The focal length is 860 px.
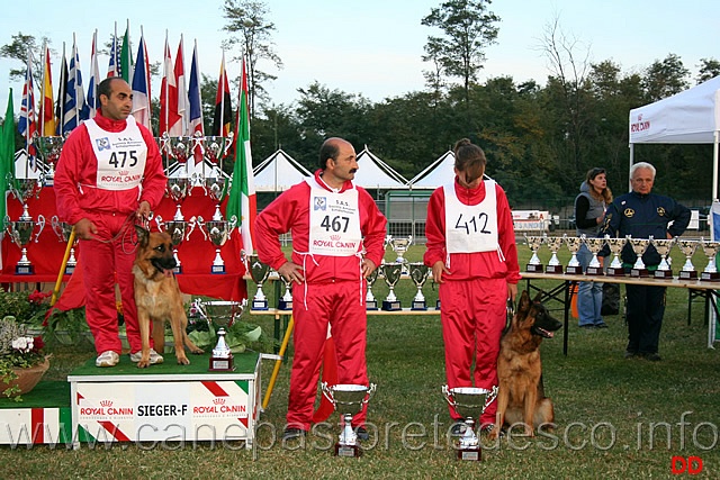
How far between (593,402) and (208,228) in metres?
3.92

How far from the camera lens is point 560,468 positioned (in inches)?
180

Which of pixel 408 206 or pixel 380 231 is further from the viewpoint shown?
pixel 408 206

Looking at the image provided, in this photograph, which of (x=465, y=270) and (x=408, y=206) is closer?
(x=465, y=270)

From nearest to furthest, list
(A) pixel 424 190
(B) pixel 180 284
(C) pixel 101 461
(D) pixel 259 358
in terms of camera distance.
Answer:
(C) pixel 101 461 < (D) pixel 259 358 < (B) pixel 180 284 < (A) pixel 424 190

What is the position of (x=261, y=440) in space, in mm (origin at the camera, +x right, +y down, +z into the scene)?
(-588, 1197, 5152)

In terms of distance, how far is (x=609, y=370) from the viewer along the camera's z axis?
7.57 metres

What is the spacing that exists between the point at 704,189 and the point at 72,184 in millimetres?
39679

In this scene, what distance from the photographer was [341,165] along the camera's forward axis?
4.93m

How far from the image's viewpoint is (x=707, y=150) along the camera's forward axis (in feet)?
135

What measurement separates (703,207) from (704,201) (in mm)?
1797

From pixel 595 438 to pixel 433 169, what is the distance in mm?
27364

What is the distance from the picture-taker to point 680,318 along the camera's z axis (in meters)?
11.0

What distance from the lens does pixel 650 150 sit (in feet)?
140

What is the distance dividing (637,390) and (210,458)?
3.55m

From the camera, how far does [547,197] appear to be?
135ft

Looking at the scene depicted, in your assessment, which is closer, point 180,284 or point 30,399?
point 30,399

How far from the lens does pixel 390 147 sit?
4872 centimetres

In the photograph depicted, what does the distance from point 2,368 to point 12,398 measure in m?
0.22

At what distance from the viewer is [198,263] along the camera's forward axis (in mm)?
8609

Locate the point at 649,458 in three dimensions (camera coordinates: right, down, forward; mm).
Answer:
(1604, 1208, 4773)

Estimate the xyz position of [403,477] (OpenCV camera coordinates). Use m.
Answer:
(0.22, 1.22, 4.42)

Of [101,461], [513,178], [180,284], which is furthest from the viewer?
[513,178]
